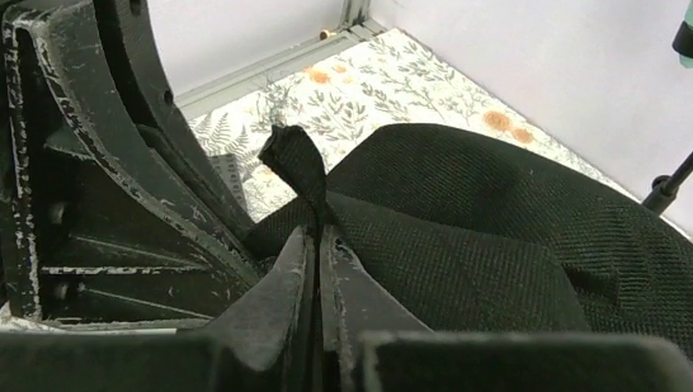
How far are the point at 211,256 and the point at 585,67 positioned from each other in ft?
2.105

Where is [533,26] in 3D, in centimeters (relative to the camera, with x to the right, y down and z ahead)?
(24.0, -21.9, 70.6)

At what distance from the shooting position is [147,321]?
174mm

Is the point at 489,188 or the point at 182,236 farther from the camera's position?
the point at 489,188

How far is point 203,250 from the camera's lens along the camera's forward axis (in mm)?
164

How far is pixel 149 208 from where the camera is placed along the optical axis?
0.493 feet

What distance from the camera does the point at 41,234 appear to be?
0.490 feet

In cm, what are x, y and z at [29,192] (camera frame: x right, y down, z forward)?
(-8.3, -0.1, 13.9)

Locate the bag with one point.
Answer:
(540,228)

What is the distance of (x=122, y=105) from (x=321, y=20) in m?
0.790

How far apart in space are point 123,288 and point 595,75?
65.4 cm

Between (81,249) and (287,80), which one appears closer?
(81,249)

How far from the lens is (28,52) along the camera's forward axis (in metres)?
0.120

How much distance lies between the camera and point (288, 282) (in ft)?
0.328

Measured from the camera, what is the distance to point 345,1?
897 mm

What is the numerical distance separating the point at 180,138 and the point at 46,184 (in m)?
0.042

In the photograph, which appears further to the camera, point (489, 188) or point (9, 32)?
point (489, 188)

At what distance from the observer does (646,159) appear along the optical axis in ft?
2.248
